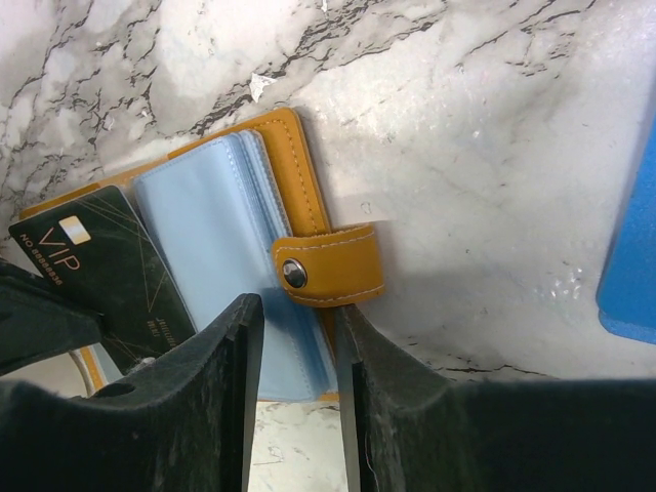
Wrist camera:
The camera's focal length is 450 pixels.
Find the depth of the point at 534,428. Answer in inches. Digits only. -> 1.2
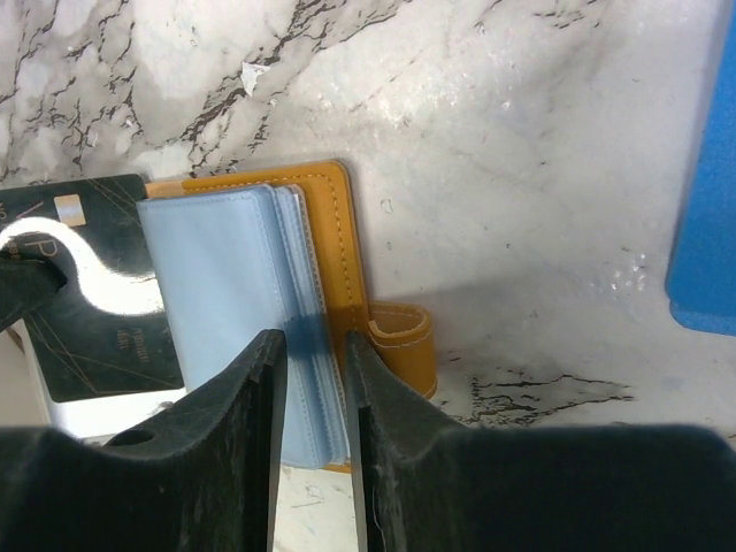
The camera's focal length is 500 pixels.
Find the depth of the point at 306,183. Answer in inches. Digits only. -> 5.4
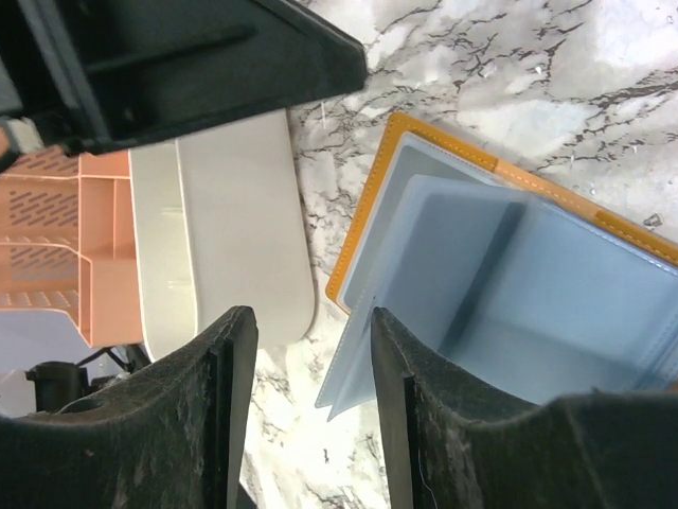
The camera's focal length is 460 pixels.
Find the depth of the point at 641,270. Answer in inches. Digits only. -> 5.6
